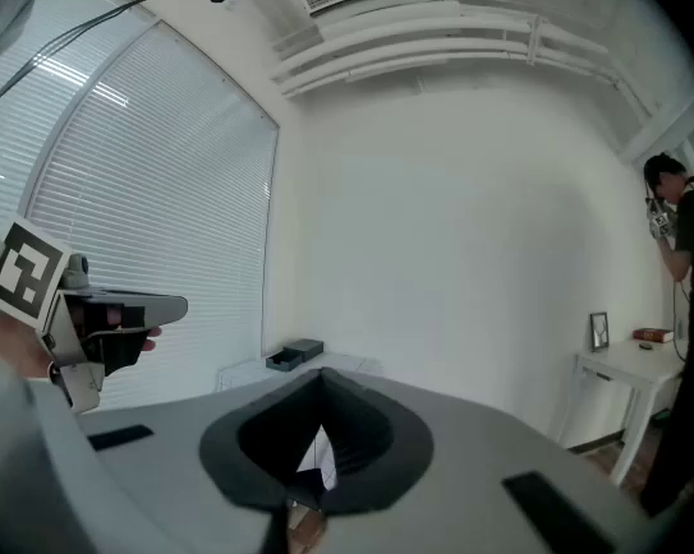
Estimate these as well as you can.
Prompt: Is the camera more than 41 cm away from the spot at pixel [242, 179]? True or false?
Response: True.

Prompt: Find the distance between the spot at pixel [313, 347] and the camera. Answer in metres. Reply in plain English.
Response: The z-distance from the camera to the spot at pixel [313, 347] is 1.042 m.

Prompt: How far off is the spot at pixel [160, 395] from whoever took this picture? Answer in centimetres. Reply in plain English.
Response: From the lens, the spot at pixel [160, 395] is about 47.1 cm away.

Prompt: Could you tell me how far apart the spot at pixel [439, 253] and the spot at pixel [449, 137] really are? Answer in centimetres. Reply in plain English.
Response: In the real scene, the spot at pixel [439, 253] and the spot at pixel [449, 137] are separated by 77.4 cm, point to point.

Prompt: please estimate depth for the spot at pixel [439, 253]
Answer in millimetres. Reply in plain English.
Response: The distance between the lens and the spot at pixel [439, 253] is 999 mm.

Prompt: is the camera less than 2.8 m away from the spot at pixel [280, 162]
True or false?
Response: True.

